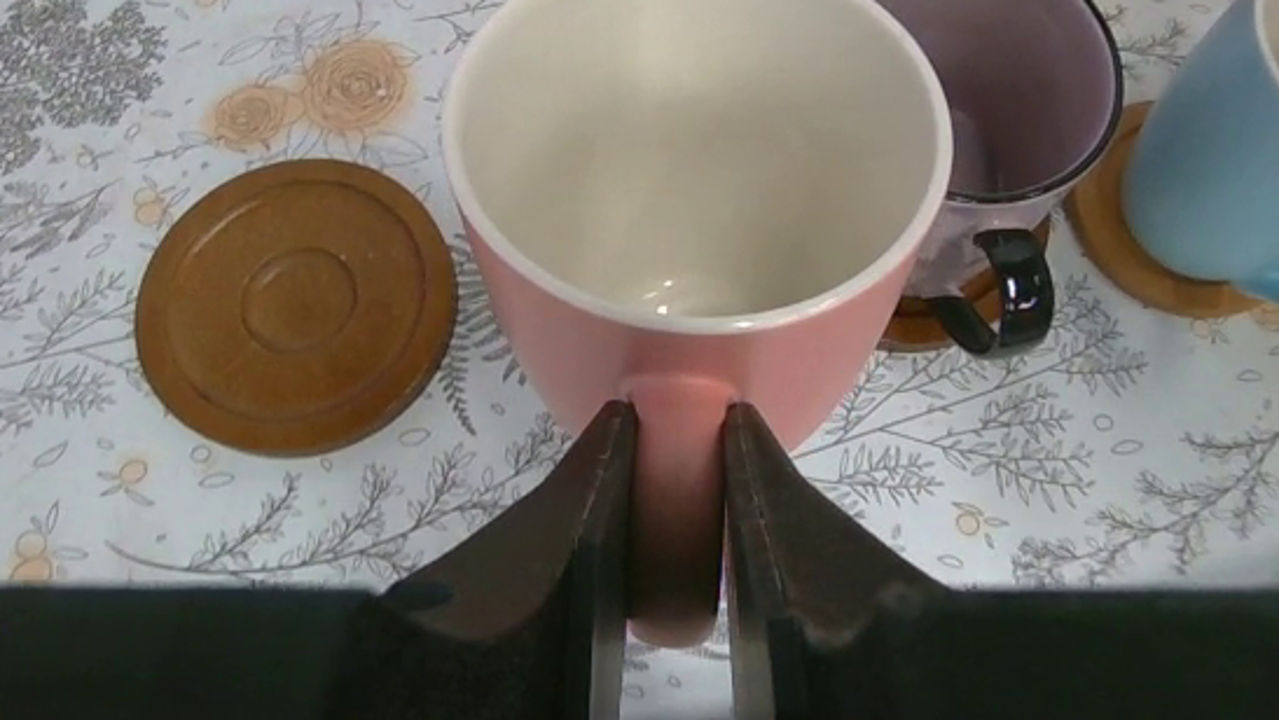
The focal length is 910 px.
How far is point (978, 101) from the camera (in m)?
0.322
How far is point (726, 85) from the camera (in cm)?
18.2
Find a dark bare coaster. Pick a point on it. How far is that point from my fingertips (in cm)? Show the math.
Where the fingertips would meet: pixel (676, 425), depth ≈ 14.9 cm
Dark bare coaster: pixel (300, 302), depth ≈ 31.8 cm
Forward = object depth - fingertip depth = 31.8 - 14.9 = 16.9 cm
Right of the fingertips ≈ -13.7 cm
Down from the fingertips ≈ -2.2 cm
Straight-line distance = √(forward² + right² + down²) = √(16.9² + (-13.7)² + (-2.2)²) = 21.9 cm
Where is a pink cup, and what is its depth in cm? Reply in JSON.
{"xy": [690, 185], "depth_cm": 20.3}
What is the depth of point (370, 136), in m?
0.348
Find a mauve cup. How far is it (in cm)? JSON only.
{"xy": [997, 90], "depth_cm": 31.0}
